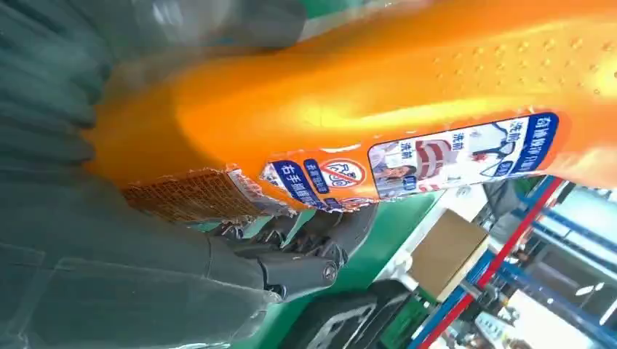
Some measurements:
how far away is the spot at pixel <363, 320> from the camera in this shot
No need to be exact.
70 cm
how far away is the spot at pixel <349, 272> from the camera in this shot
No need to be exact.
62 cm
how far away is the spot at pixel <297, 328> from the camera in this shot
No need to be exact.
55 cm
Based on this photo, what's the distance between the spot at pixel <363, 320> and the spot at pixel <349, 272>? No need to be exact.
16 cm
